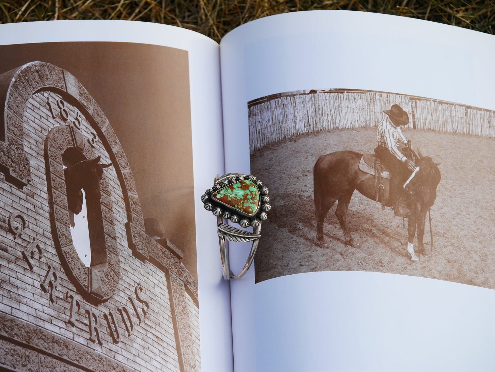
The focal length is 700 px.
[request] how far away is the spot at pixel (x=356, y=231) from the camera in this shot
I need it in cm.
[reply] I'd say 49.9 cm.
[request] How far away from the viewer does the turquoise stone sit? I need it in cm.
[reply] The camera is 48.8 cm from the turquoise stone.
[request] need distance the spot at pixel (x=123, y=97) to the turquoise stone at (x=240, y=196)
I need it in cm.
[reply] Around 11.7 cm, point to point.
